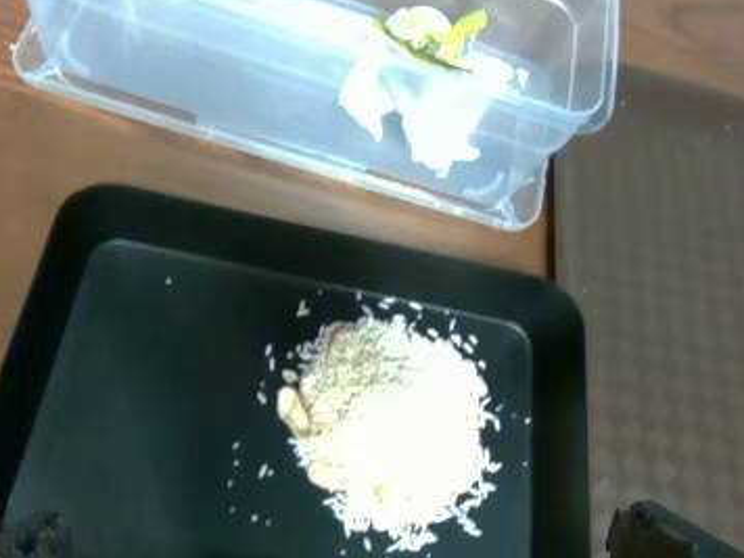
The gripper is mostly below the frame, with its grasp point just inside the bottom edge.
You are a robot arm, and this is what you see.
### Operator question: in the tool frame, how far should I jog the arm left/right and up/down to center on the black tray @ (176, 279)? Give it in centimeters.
It's 8.5 cm left and 7.5 cm down.

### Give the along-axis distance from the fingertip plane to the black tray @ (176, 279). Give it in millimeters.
Looks like 258 mm.

